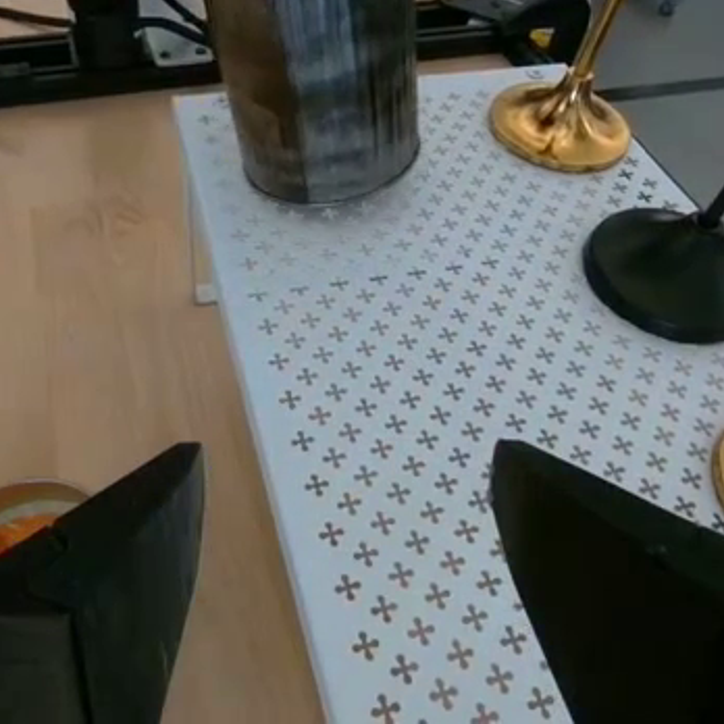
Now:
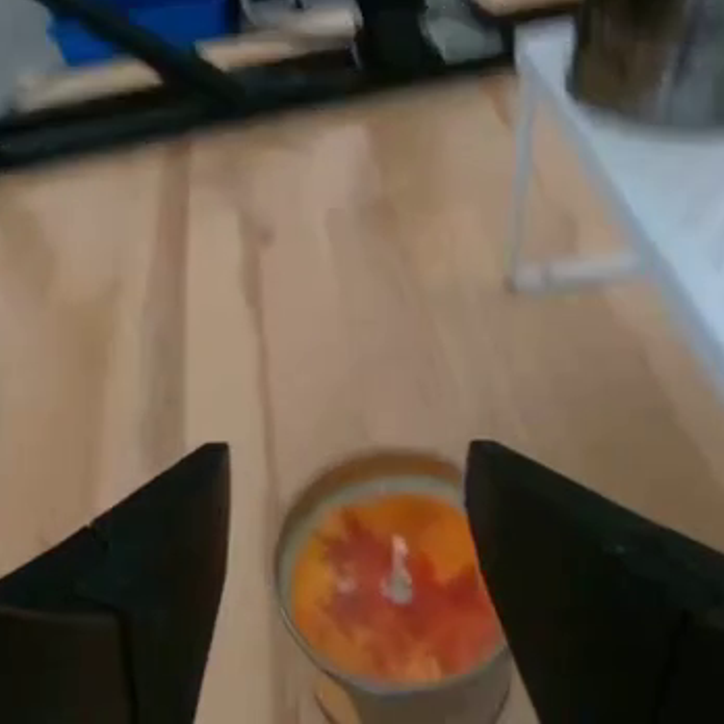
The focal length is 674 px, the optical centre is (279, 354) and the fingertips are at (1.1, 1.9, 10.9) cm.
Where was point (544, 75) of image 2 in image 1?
[191, 141]
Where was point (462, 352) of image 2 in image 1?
[148, 364]
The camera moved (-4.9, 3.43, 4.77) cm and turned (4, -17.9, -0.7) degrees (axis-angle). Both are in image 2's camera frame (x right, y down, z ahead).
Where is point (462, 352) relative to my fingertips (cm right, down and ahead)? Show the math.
Same point in image 1: (148, 364)
Lens distortion: small
Without the rotation = (148, 364) rotated by (-4, 17.9, 0.7) degrees = (360, 411)
Disparity in x = 360 - 462 = -102 px
Pixels from centre = 360 - 279 = 81 px
Depth = (focal length * move right - pixels from centre * move ahead) / disparity = (674 * (-4.9) - 81 * 4.77) / (-102) = (-3302.6 - 386.37) / (-102) = -3688.97 / (-102) = 36.2 cm
Right of the camera = (x - centre x) * depth / focal length = (462 - 279) * 36.2 / 674 = 9.8 cm
Down from the camera = (y - centre y) * depth / focal length = (352 - 354) * 36.2 / 674 = -0.1 cm
From the fingertips = (right, down, depth) - fingertips = (9.8, -0.1, 36.2) - (1.1, 1.9, 10.9) = (8.7, -2.0, 25.3) cm
Between the fingers? no
